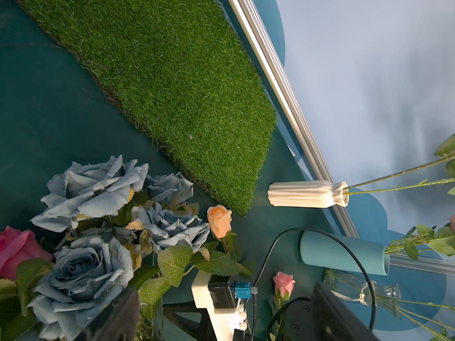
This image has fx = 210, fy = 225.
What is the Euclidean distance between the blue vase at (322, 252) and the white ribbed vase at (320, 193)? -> As the crow flies, the blue vase at (322, 252) to the white ribbed vase at (320, 193) is 0.231 meters.
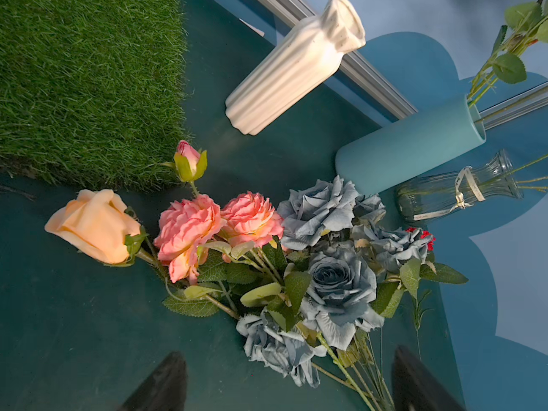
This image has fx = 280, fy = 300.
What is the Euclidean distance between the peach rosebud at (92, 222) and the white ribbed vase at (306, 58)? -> As the crow flies, the peach rosebud at (92, 222) to the white ribbed vase at (306, 58) is 0.219 meters.
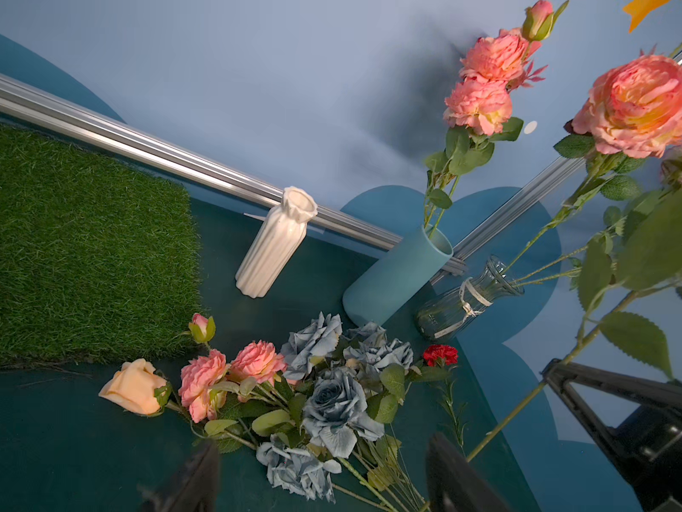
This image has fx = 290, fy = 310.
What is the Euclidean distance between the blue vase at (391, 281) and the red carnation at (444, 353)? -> As the crow flies, the blue vase at (391, 281) to the red carnation at (444, 353) is 0.215 meters.
